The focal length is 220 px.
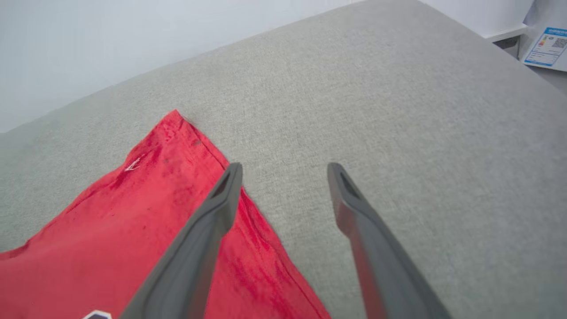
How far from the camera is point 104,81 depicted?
581 millimetres

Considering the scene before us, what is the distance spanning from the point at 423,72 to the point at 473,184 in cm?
13.7

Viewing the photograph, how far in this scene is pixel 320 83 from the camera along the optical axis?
25.7 cm

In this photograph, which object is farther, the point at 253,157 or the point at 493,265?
the point at 253,157

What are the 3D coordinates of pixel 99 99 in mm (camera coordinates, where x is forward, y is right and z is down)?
(389, -339, -106)

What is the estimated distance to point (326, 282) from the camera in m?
0.152

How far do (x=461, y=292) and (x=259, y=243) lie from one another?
136 mm

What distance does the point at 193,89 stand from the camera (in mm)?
312

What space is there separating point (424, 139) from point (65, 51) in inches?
30.52

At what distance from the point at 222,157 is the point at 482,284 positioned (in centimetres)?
22.4

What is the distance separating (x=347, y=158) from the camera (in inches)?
7.68

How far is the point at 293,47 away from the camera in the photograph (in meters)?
0.321

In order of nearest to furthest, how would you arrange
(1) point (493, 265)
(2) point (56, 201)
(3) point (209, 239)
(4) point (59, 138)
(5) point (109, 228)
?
(3) point (209, 239), (1) point (493, 265), (5) point (109, 228), (2) point (56, 201), (4) point (59, 138)

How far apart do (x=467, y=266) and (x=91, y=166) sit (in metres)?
0.389

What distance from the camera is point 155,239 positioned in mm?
183

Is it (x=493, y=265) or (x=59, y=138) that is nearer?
(x=493, y=265)

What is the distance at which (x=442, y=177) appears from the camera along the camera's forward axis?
16.9 cm

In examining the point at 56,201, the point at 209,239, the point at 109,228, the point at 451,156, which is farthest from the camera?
the point at 56,201

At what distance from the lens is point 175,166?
0.225 metres

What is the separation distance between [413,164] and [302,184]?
0.094m

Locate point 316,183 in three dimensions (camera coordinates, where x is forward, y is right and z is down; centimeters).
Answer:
(19.0, 3.0, 2.3)

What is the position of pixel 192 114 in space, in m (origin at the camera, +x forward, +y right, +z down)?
(0.275, -0.114, -0.054)

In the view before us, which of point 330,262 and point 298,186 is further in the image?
point 298,186
